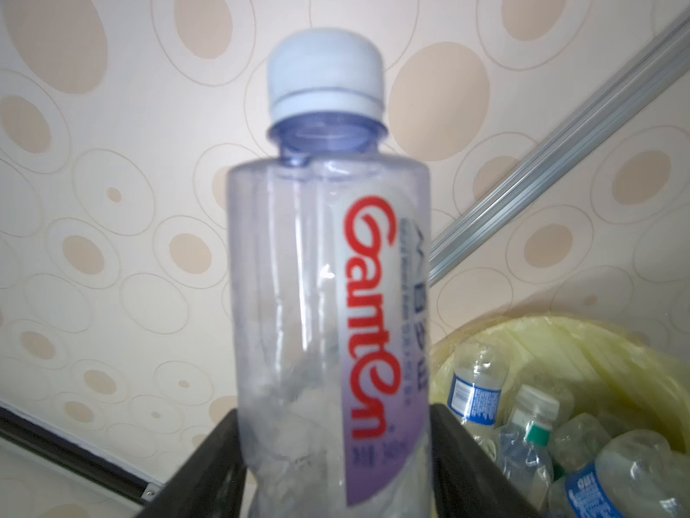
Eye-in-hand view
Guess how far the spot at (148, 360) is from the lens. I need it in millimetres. 490 mm.
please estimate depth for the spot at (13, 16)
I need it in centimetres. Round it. 29 cm.
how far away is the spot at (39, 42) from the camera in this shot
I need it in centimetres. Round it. 30 cm.
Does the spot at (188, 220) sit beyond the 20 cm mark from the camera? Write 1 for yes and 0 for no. 1
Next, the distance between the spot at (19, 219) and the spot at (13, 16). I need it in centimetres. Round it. 23 cm.
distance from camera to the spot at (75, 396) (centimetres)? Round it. 54 cm.
